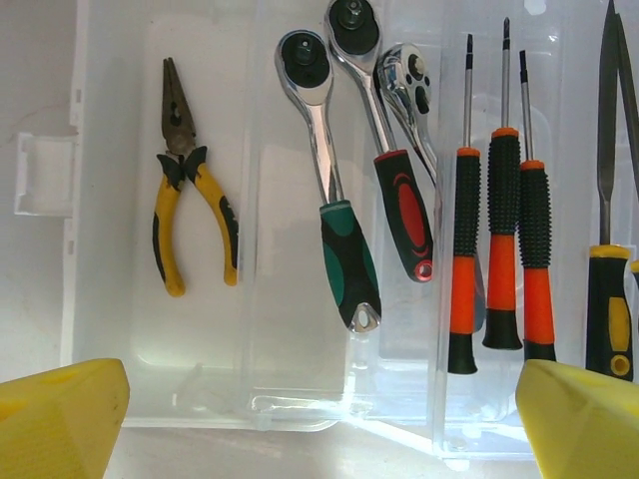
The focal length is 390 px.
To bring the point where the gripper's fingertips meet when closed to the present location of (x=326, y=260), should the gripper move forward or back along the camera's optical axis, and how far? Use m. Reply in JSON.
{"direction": "forward", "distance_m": 0.101}

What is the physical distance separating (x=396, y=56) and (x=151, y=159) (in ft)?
0.583

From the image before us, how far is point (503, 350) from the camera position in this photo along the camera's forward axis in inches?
7.25

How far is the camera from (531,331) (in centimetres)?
16.8

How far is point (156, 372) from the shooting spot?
270mm

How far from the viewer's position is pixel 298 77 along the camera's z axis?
19.1 cm

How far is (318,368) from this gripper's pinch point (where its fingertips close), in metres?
0.193

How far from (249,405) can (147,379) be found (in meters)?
0.093

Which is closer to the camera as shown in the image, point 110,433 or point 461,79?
point 110,433

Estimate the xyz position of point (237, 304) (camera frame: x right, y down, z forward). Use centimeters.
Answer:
(-5.6, 4.6, 27.4)

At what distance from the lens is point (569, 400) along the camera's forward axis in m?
0.076

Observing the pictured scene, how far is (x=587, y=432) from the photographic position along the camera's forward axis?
0.071 m

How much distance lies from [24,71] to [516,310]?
34.5 centimetres

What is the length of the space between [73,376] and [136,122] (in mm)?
231

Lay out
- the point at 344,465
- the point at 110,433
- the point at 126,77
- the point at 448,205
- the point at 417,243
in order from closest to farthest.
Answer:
the point at 110,433
the point at 448,205
the point at 417,243
the point at 126,77
the point at 344,465

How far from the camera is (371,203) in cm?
27.9

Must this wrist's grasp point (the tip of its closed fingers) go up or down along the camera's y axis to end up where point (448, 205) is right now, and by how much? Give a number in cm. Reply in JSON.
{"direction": "up", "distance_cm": 4.9}

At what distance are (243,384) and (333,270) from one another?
0.438ft

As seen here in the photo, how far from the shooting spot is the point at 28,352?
0.892 ft

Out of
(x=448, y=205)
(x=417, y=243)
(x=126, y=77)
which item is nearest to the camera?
(x=448, y=205)

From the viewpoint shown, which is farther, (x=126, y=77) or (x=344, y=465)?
(x=344, y=465)

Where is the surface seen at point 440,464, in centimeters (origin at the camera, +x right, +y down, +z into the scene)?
(9.0, 16.5, 28.4)

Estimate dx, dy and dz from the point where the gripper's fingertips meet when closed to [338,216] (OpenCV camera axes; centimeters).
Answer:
(0.9, -4.5, 10.0)

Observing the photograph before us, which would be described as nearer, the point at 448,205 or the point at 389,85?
the point at 448,205

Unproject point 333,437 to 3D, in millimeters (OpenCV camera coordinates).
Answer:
(12, 142, 280)

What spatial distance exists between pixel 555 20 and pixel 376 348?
27.3 centimetres

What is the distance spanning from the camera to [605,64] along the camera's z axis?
177 millimetres
